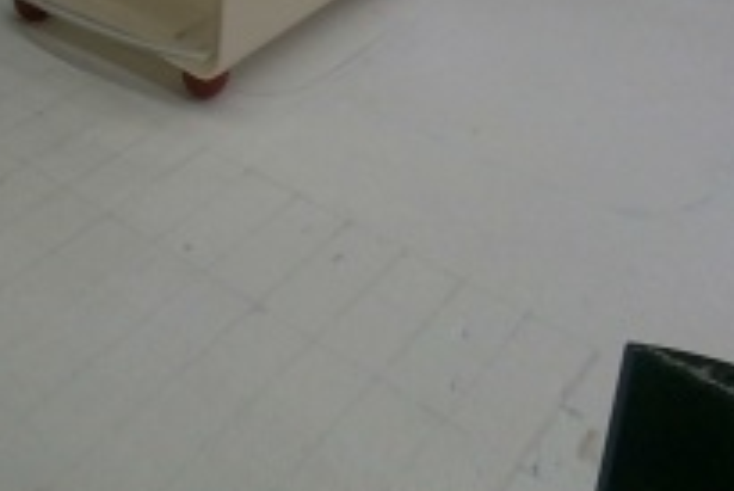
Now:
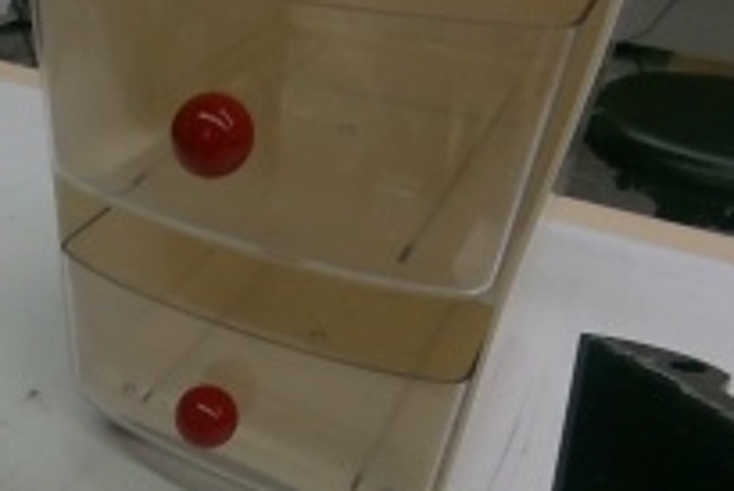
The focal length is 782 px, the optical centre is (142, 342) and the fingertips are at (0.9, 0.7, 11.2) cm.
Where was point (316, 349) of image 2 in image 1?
out of view
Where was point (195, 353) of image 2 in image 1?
out of view
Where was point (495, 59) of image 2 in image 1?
out of view
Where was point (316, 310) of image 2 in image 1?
out of view
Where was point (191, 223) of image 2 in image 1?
out of view
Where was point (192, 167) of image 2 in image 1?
out of view
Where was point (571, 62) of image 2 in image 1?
out of view
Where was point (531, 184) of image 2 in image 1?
out of view
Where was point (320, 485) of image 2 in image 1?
[144, 31]
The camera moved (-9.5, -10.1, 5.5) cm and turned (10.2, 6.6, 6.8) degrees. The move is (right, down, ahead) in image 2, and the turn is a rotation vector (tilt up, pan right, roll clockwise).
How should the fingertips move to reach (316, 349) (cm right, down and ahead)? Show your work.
Same point in image 1: out of view, so can't triangulate
Depth ≈ 19.7 cm
Right of the camera = (x − centre x) × depth ÷ focal length = (316 − 142) × 19.7 ÷ 782 = 4.4 cm
Down from the camera = (y − centre y) × depth ÷ focal length = (349 − 342) × 19.7 ÷ 782 = 0.2 cm
From the fingertips = (right, down, depth) − fingertips = (4.4, 0.2, 19.7) − (0.9, 0.7, 11.2) = (3.5, -0.5, 8.5) cm
If I closed now, would that point be between the fingertips? no
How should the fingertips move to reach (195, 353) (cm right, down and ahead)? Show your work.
Same point in image 1: out of view, so can't triangulate
Depth ≈ 22.3 cm
Right of the camera = (x − centre x) × depth ÷ focal length = (195 − 142) × 22.3 ÷ 782 = 1.5 cm
Down from the camera = (y − centre y) × depth ÷ focal length = (353 − 342) × 22.3 ÷ 782 = 0.3 cm
From the fingertips = (right, down, depth) − fingertips = (1.5, 0.3, 22.3) − (0.9, 0.7, 11.2) = (0.6, -0.4, 11.1) cm
If I closed now, would that point be between the fingertips? no
